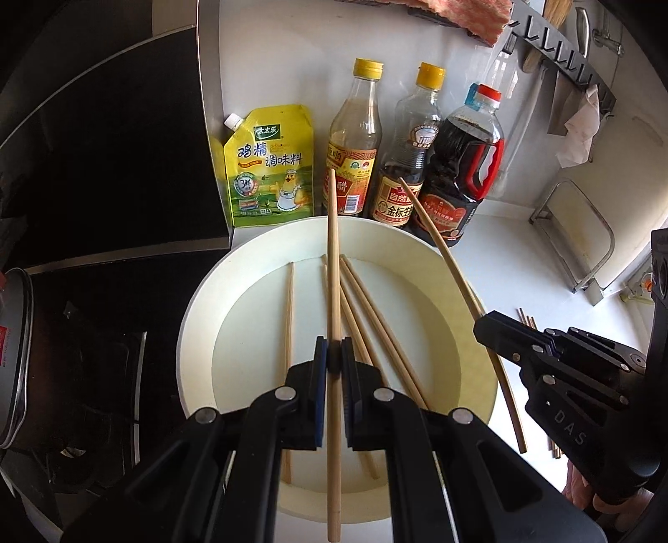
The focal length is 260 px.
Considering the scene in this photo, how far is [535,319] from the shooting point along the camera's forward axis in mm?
323

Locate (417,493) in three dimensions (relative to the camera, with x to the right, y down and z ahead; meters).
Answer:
(0.019, 0.047, 0.040)

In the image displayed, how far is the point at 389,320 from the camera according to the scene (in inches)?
10.76

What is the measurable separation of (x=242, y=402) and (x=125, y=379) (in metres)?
0.163

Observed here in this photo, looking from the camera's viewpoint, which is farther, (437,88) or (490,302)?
(490,302)

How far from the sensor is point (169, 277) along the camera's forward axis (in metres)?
0.302

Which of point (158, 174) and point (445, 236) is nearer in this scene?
point (158, 174)

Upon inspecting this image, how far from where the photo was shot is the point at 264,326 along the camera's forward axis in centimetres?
25.4

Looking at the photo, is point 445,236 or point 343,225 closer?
point 343,225

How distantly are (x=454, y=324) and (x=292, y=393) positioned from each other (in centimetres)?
24.3

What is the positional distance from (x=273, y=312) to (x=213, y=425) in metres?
0.206

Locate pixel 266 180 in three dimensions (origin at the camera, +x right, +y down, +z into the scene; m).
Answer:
(-0.093, -0.139, 0.332)

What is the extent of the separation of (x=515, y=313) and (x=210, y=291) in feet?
1.371

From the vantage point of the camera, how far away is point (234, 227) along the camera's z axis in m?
0.366

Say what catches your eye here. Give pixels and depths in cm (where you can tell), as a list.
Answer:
- yellow seasoning pouch [267,167]: 32.2 cm
- pot [13,359]
- wide white bowl [196,318]: 20.3 cm
- red handle [499,157]: 25.3 cm
- metal rack [585,247]

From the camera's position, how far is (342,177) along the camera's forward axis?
30.1 cm

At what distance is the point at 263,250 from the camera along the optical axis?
264 millimetres

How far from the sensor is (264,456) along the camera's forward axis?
50mm
